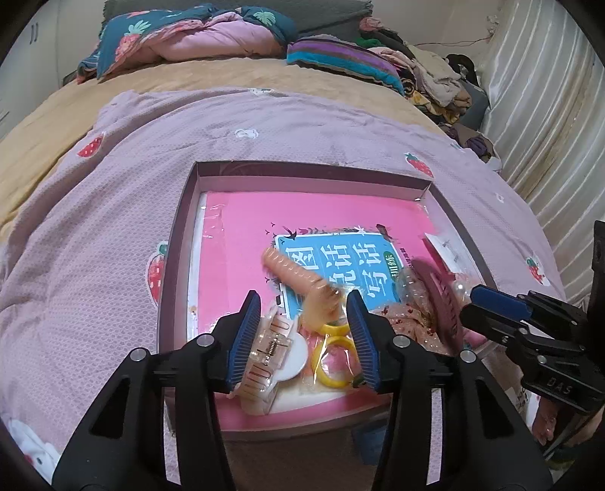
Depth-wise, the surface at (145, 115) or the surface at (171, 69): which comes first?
the surface at (145, 115)

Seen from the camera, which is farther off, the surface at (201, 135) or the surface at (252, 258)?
the surface at (201, 135)

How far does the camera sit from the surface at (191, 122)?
roughly 300 millimetres

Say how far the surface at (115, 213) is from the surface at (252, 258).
roughly 150 millimetres

